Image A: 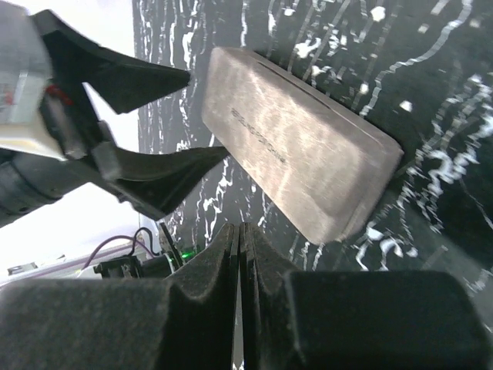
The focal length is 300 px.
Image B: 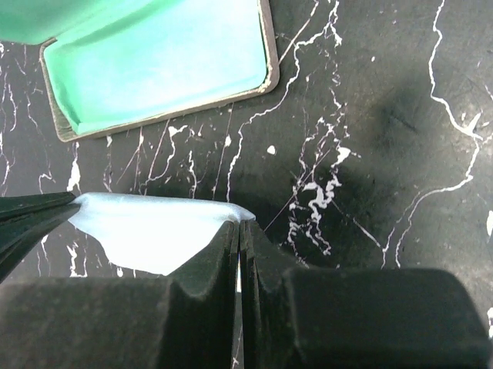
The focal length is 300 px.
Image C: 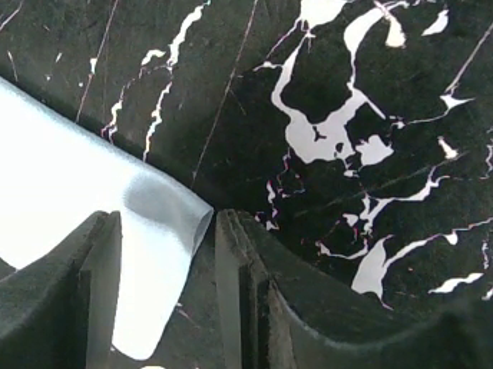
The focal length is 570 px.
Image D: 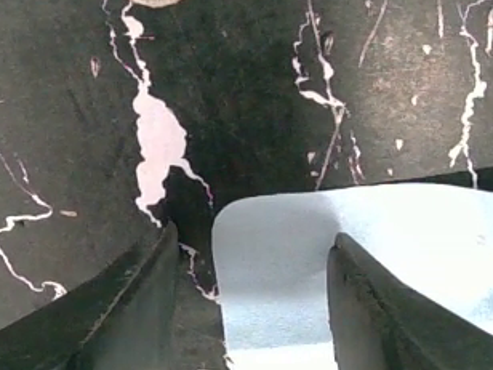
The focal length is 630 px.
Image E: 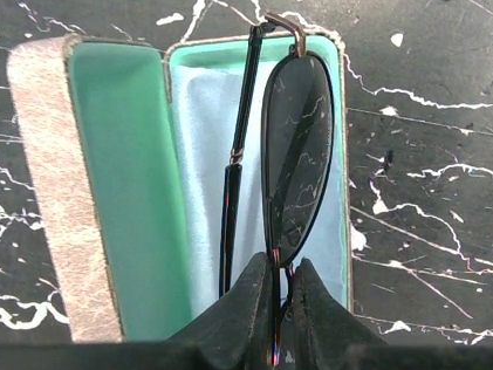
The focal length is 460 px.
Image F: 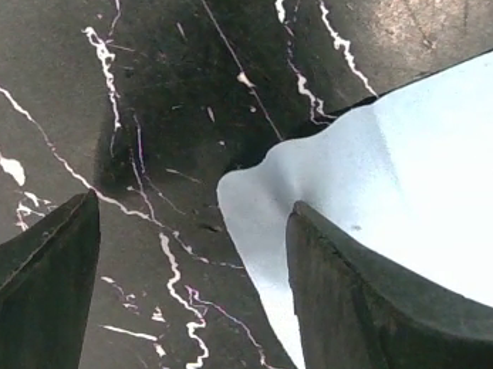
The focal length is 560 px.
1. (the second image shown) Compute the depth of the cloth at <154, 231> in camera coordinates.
181 millimetres.
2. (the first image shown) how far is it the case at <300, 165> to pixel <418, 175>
59 millimetres.
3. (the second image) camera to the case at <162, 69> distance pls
182 millimetres.
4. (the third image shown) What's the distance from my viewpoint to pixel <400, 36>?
120 millimetres.
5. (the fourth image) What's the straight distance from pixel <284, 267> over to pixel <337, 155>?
32 millimetres.
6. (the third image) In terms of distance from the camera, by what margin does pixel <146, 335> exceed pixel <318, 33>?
58 millimetres.
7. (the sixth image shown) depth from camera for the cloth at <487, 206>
152 millimetres.
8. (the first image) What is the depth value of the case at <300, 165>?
168 millimetres.
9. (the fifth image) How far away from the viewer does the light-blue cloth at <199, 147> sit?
191 millimetres.
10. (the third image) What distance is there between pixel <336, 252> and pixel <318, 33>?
54 millimetres.
